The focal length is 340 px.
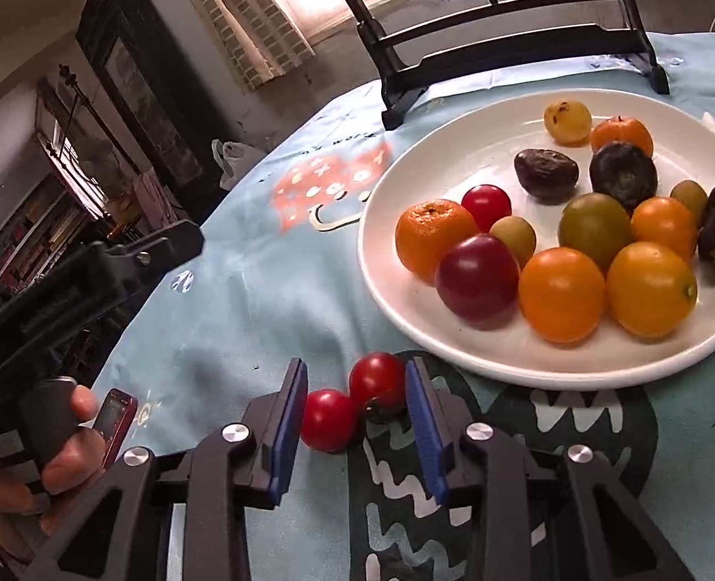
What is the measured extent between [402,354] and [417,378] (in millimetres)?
71

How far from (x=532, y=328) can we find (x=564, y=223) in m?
0.05

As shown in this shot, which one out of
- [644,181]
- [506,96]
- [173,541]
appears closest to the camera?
[644,181]

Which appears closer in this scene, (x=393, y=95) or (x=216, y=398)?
(x=216, y=398)

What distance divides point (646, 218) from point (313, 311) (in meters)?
0.21

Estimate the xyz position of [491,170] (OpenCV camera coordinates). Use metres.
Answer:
(0.102, -0.090, 0.234)

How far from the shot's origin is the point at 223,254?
371mm

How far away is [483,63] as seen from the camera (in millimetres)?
339

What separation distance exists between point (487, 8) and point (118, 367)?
24.14 inches

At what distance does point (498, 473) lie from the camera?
0.06 m

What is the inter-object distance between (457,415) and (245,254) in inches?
11.92

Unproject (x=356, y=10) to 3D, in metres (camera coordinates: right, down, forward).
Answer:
(-0.001, -0.368, 0.340)

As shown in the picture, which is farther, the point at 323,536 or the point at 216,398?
the point at 216,398

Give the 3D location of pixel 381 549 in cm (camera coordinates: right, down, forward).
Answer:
(1.0, 11.0, 11.4)

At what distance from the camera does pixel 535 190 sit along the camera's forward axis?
18.0cm

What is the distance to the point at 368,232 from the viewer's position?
208mm

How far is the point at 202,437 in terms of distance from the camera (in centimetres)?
20.5

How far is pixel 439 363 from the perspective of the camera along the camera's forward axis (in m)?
0.16

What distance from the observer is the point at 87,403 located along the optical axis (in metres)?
0.12

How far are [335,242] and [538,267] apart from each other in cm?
18.3

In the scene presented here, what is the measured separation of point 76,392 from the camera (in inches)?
4.65

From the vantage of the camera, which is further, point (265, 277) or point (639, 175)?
point (265, 277)

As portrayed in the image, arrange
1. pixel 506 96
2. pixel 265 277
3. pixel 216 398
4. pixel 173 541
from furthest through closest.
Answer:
pixel 506 96 > pixel 265 277 > pixel 216 398 > pixel 173 541
